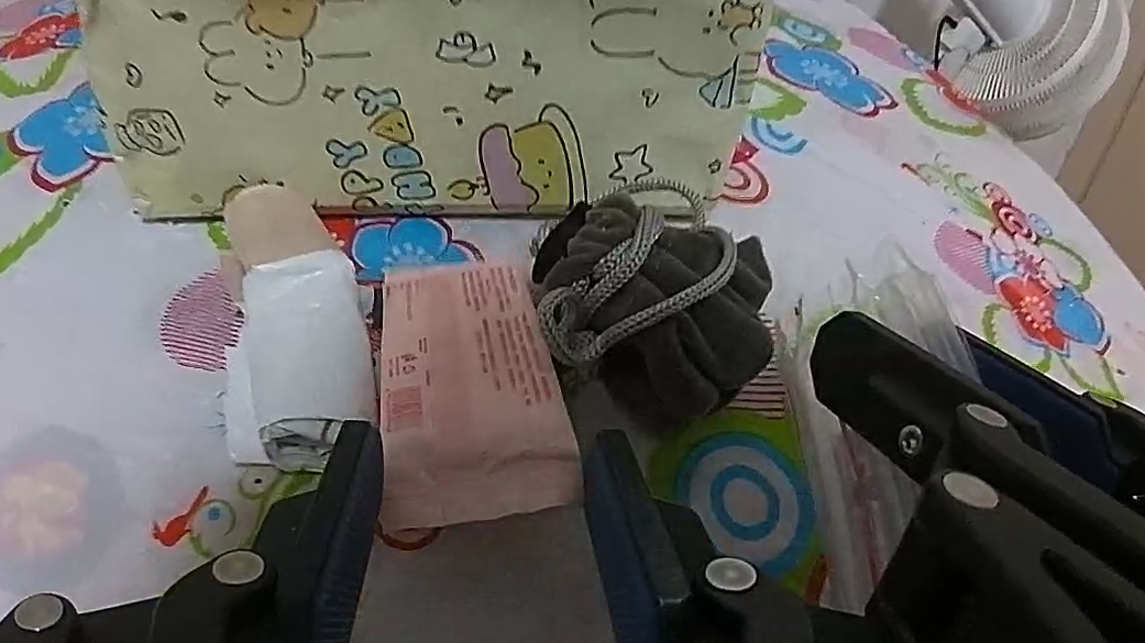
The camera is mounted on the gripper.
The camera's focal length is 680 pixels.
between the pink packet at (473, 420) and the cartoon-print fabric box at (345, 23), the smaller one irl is the pink packet.
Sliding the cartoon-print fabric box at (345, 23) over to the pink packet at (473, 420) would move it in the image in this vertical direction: down.
